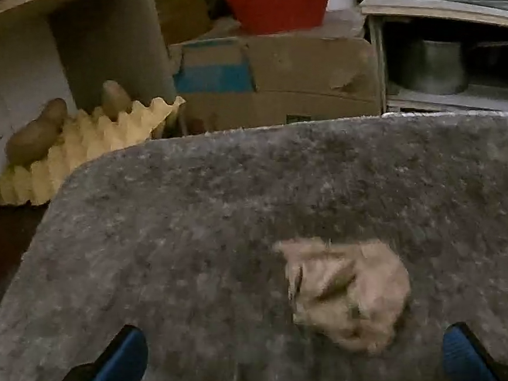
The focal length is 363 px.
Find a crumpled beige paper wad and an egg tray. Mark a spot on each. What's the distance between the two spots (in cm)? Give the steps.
Crumpled beige paper wad: pixel (347, 291), depth ≈ 12.6 cm
Egg tray: pixel (87, 142), depth ≈ 52.0 cm
Offset across the image ≈ 39.5 cm
Depth offset = 52.0 − 12.6 = 39.4 cm
Straight-line distance = √(offset across the image² + depth offset²) = √(39.5² + 39.4²) = 55.8 cm
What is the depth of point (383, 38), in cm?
59.2
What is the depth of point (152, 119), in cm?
54.7
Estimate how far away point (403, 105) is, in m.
0.686
